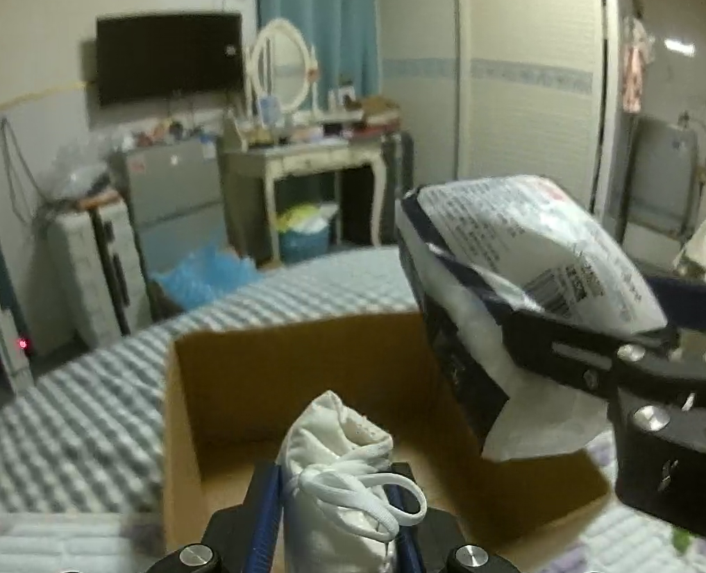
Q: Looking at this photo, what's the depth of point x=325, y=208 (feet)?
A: 7
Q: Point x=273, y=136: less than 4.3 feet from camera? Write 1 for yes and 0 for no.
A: 0
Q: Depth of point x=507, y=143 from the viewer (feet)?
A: 7
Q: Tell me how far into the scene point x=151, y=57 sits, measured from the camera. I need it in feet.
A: 5
